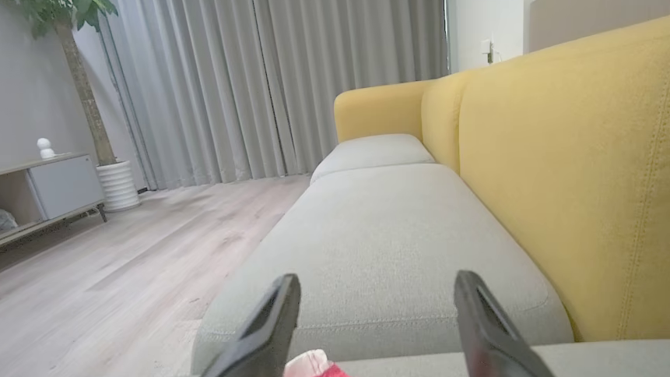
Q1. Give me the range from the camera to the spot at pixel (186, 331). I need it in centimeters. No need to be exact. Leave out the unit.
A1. 119

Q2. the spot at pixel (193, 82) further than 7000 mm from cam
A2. no

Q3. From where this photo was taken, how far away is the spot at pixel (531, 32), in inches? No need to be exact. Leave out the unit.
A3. 60

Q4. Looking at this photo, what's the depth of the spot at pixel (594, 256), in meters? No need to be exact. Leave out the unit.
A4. 0.47

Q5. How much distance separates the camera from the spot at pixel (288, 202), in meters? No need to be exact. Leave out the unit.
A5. 2.65

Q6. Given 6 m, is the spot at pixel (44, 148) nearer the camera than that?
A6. yes

